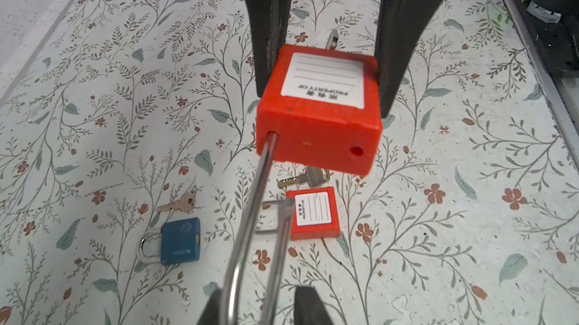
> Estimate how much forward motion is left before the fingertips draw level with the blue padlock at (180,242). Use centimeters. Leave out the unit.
17.0
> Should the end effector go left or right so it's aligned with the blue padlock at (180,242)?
left
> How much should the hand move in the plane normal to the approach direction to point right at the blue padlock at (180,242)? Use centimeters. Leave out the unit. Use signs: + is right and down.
[-7.5, 15.4]
